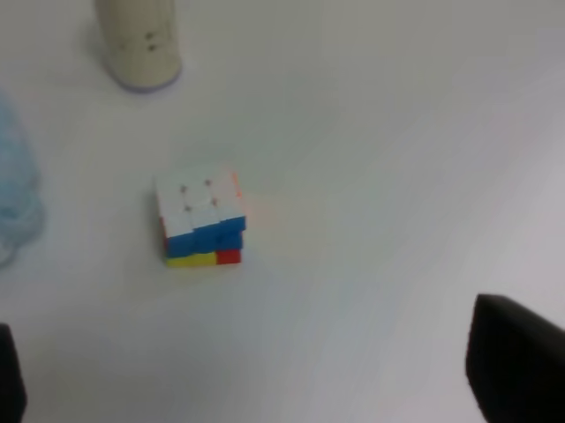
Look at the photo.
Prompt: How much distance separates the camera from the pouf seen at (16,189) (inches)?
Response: 17.1 inches

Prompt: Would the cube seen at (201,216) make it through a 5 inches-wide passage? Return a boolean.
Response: true

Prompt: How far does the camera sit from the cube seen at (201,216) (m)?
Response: 0.407 metres

